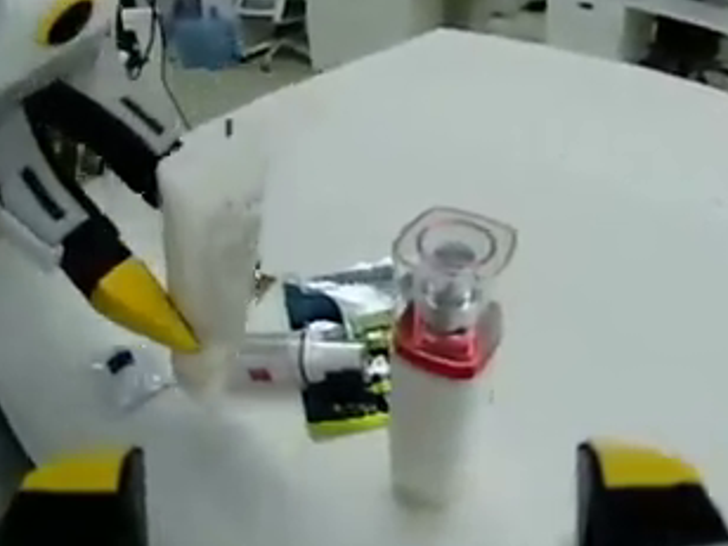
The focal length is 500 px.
What's the depth of the point at [686, 195] in this frame? Tell me briefly. -> Somewhere near 48.4 centimeters.
The point at [509, 381] is how far from the camera? Tell me briefly. -> It's roughly 31.6 centimeters from the lens.
What's the additional depth of the point at [400, 60] compared with the point at [646, 157]? Tell me briefly. -> My estimate is 33.7 centimeters.
